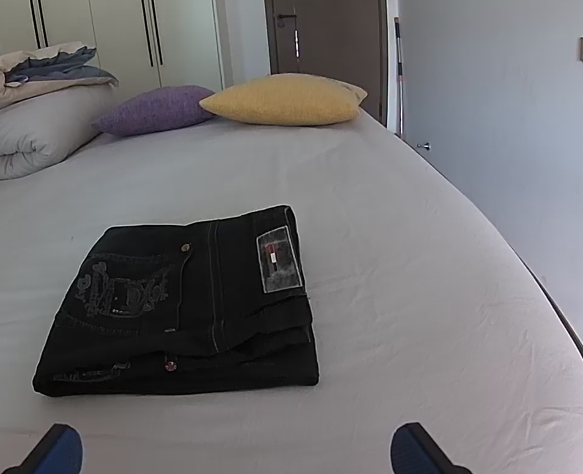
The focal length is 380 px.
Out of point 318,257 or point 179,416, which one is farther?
point 318,257

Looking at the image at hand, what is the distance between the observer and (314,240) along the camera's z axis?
498mm

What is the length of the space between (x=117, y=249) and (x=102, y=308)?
0.101 m

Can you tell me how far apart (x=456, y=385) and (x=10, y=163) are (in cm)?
130.7

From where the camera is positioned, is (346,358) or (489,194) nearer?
(346,358)

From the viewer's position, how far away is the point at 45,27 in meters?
2.347

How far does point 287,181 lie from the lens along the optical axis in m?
0.694

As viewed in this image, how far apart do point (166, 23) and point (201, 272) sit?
9.214 feet

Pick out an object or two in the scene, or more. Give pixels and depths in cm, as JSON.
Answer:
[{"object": "pants", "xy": [185, 308], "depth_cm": 34.4}]

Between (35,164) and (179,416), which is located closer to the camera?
(179,416)

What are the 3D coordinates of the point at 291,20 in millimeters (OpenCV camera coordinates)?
(75, -2046, 3179)

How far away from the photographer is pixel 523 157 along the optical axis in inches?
63.88

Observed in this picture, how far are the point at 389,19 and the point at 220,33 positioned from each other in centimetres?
165.5

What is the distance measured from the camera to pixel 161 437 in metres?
0.249

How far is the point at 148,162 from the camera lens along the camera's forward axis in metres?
0.877

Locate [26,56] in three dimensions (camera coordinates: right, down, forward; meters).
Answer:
(-0.855, -0.689, 0.987)

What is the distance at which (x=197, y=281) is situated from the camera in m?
0.378

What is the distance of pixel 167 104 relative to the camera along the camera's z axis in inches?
46.30
